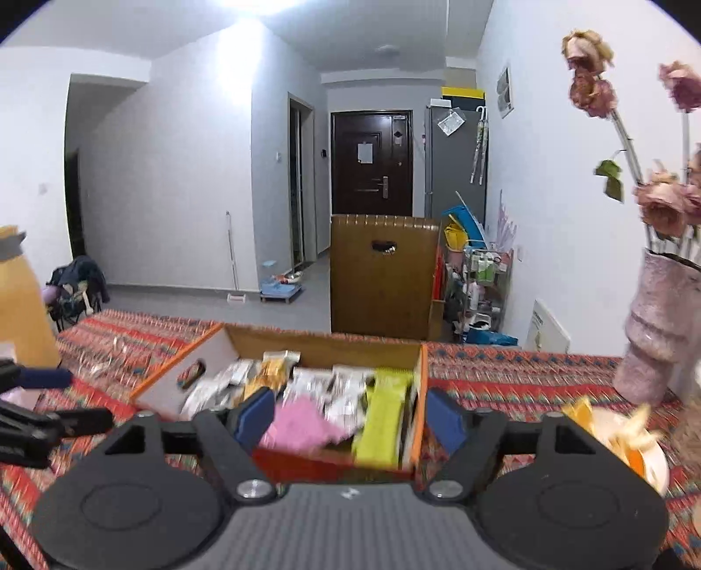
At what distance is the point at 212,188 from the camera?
2575 mm

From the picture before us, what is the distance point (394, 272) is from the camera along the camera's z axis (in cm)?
111.6

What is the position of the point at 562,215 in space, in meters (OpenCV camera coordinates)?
(0.792, -0.379, 1.001)

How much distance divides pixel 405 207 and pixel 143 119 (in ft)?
11.778

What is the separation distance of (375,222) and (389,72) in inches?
148.00

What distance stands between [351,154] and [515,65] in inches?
127.12

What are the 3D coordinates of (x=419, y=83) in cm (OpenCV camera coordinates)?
(91.6, -320.3, 357.0)

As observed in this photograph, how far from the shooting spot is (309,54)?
2.923 meters

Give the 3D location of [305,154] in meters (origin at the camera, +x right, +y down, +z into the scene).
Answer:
(-0.579, -2.000, 3.655)

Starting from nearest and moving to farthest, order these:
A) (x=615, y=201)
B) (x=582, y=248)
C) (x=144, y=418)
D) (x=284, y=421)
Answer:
(x=144, y=418) → (x=284, y=421) → (x=615, y=201) → (x=582, y=248)

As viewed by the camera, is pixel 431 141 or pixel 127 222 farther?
pixel 127 222

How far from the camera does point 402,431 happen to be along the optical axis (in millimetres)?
342

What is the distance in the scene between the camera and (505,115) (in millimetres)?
1666

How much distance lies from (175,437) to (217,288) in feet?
10.364

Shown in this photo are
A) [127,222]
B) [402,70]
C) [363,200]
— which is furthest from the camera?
[363,200]

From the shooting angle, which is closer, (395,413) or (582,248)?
(395,413)

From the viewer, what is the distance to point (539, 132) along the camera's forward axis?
1138 mm

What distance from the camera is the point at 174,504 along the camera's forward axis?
0.046m

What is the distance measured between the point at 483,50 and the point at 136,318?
3.209m

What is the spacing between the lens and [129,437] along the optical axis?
6.9cm

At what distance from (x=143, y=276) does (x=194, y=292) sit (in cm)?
79.7

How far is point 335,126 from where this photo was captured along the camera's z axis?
4117 millimetres

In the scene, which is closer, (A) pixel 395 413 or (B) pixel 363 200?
(A) pixel 395 413
